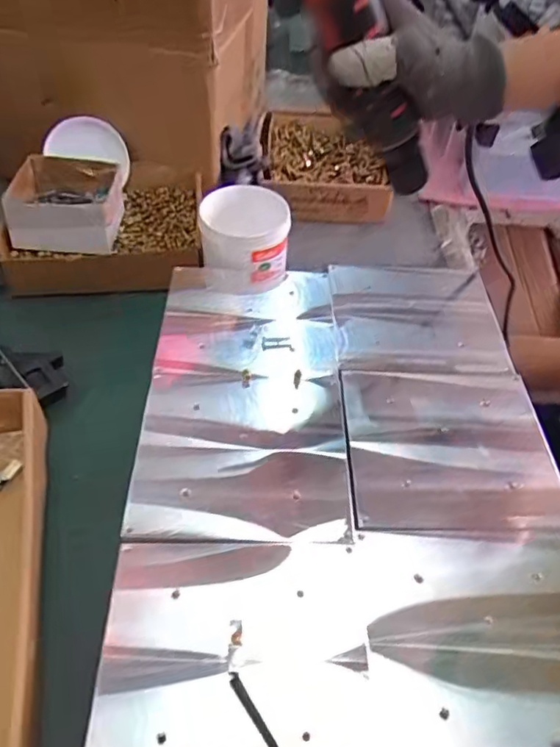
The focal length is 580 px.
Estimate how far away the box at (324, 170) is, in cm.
81.0
